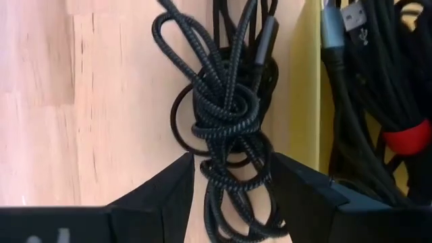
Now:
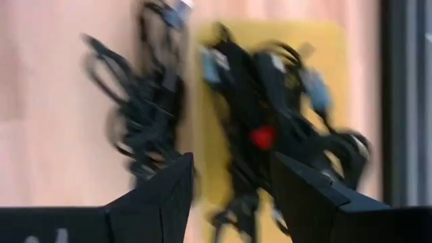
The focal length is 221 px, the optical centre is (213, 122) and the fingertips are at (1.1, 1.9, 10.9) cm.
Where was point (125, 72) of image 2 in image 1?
[203, 38]
